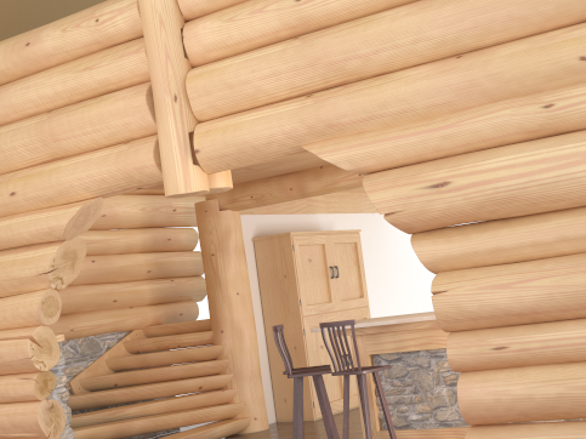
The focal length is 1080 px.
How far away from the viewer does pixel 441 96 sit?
8100 millimetres

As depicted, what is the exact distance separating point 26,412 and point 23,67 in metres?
3.40

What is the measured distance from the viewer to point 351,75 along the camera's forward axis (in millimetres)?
8589

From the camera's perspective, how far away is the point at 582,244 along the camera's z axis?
7652 millimetres

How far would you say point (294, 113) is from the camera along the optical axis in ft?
28.7

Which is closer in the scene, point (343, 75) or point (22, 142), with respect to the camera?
point (343, 75)

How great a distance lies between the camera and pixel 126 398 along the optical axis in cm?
1253

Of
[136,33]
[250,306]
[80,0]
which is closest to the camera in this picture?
[136,33]

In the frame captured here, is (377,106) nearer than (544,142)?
No

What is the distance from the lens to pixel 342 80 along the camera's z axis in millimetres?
8651

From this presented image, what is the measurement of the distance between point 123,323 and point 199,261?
1.85 meters

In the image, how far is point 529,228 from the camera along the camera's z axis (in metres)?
7.83

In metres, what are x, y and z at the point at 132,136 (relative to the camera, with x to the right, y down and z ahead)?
(-1.46, -0.76, 9.80)

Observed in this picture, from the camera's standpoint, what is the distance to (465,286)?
7.96m

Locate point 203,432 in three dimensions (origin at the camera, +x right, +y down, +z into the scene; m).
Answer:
(-1.02, 2.42, 12.07)

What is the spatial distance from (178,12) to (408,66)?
223 centimetres

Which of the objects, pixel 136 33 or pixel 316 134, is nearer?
pixel 316 134

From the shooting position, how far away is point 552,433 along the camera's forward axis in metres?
7.64

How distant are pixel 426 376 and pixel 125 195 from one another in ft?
17.9

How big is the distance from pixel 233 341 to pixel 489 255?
5.74 metres

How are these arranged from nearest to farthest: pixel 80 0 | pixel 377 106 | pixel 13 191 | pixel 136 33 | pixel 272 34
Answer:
pixel 377 106
pixel 272 34
pixel 136 33
pixel 13 191
pixel 80 0

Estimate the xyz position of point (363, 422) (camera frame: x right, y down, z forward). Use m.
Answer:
(0.68, 1.95, 10.33)

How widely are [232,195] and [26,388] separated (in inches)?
152
